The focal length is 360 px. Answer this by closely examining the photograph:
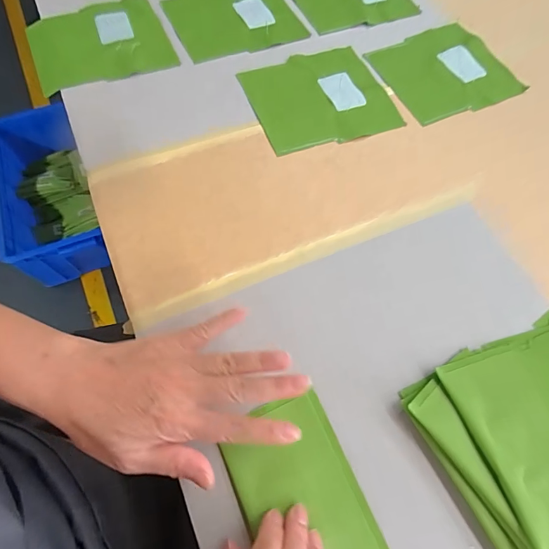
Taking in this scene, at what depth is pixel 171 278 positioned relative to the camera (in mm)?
340

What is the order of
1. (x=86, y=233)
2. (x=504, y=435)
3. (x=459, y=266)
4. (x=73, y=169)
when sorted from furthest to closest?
(x=73, y=169) > (x=86, y=233) > (x=459, y=266) > (x=504, y=435)

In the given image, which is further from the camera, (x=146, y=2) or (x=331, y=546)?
(x=146, y=2)

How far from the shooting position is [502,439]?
28.6 cm

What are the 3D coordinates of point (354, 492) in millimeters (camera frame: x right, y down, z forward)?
(61, 165, 275)

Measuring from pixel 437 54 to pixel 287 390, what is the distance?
1.582 feet

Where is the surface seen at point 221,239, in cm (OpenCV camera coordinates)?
(-5.3, -3.4, 36.0)

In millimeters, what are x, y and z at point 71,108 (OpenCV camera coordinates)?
(-234, -191, 416)

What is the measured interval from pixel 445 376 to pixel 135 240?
30.8 cm

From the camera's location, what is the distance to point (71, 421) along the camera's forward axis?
0.777ft

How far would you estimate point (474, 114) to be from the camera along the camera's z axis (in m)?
0.45

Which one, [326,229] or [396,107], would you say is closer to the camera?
[326,229]

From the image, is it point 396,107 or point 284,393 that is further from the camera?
point 396,107

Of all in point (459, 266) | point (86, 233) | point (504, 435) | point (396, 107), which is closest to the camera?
point (504, 435)

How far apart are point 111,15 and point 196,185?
0.30 m

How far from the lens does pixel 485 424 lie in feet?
0.95

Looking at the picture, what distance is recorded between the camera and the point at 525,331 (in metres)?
0.33

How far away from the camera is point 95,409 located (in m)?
0.24

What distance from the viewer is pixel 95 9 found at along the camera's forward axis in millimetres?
478

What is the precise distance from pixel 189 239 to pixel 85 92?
0.23m

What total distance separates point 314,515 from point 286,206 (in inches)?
10.76

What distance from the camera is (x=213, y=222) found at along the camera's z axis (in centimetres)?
36.8

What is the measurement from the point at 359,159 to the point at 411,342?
0.21m
